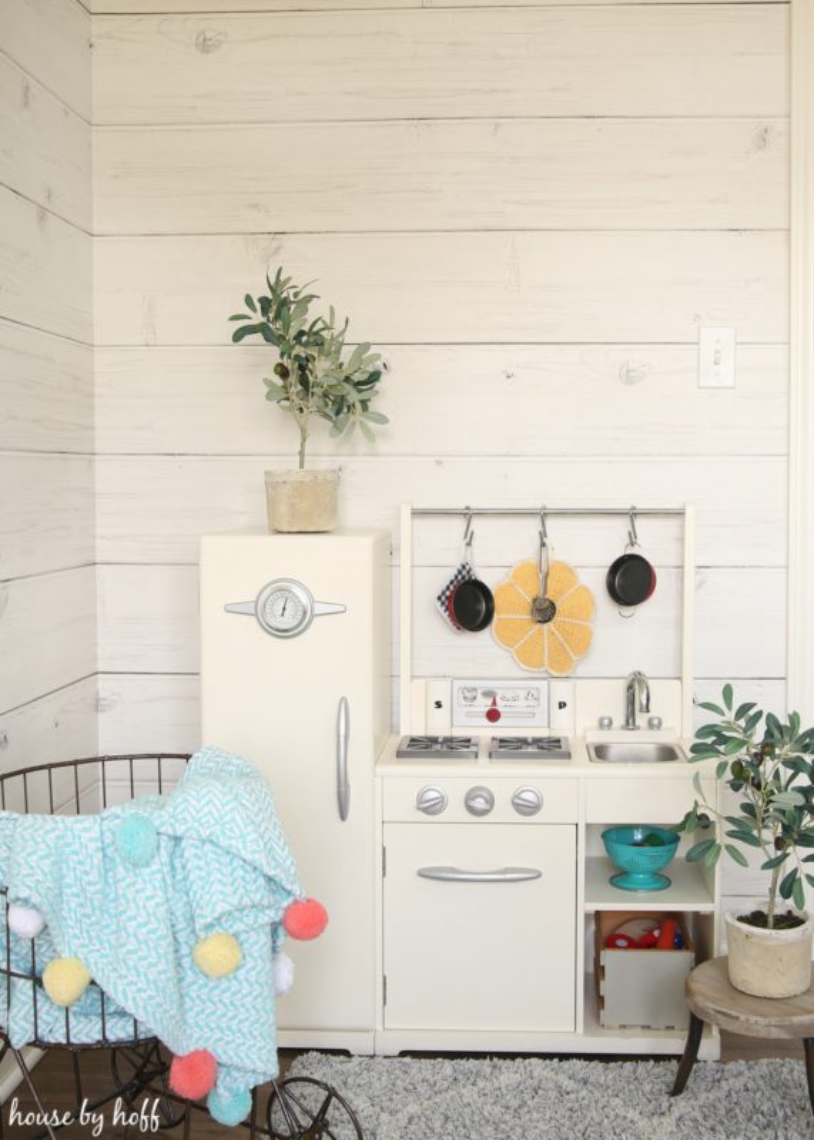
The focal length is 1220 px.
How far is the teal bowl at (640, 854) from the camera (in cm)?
252.5
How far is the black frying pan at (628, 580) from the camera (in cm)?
271.7
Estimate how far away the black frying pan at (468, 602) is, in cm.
274.6
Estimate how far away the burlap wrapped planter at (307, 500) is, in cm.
253.1
